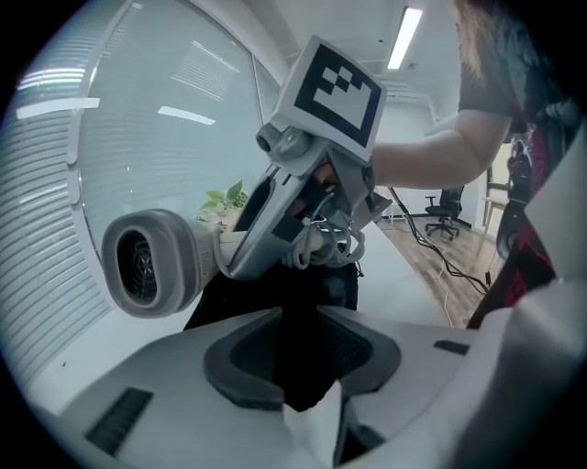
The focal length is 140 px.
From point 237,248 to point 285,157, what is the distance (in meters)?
0.09

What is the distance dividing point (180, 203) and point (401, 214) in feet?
12.36

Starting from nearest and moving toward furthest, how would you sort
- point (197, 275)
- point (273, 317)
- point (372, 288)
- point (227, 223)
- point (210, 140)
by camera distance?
point (273, 317) < point (197, 275) < point (372, 288) < point (227, 223) < point (210, 140)

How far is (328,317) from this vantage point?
0.213ft

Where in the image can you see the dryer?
(151, 261)

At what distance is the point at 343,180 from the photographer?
0.320ft

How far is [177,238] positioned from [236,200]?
34.1 centimetres

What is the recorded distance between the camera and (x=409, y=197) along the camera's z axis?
2.58 metres

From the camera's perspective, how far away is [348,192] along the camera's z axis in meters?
0.10

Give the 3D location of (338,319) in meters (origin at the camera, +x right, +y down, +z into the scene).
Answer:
(0.022, 0.041, 0.060)

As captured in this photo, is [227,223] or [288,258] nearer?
[288,258]

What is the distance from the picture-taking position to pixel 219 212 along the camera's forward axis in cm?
33.7

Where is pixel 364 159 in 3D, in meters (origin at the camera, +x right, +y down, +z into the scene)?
(0.054, -0.059, 0.092)

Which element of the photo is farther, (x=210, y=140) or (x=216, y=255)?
(x=210, y=140)

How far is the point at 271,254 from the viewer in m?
0.12

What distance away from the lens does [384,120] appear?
2.14 metres

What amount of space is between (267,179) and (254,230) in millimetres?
62

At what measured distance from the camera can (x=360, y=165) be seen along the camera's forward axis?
0.10 meters
